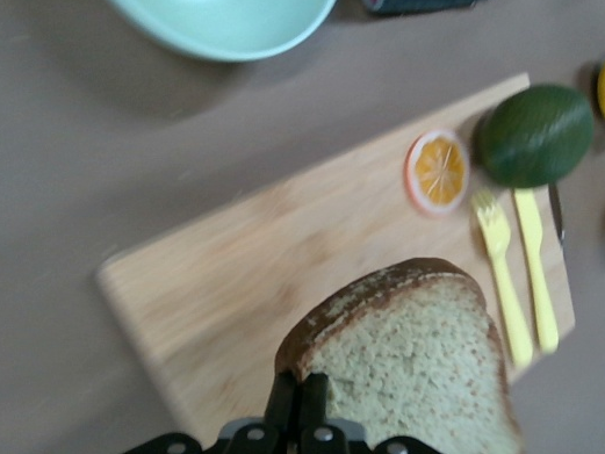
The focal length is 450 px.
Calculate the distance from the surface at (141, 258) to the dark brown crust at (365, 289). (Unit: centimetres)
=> 12.1
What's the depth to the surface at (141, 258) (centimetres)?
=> 23.2
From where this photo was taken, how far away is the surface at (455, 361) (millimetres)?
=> 184
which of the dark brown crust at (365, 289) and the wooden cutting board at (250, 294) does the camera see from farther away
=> wooden cutting board
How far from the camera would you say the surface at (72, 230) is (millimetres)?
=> 229
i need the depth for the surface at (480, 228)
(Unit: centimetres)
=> 33.0
